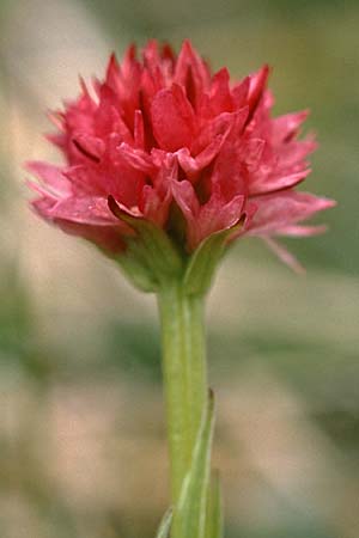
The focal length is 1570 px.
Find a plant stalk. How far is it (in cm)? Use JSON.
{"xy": [182, 374], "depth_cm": 12.4}
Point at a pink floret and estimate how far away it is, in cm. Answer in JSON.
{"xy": [176, 156], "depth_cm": 11.5}
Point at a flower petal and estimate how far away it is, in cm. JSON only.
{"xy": [172, 118], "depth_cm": 11.7}
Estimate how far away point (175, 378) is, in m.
0.124
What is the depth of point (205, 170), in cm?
11.8
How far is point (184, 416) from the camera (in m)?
0.123
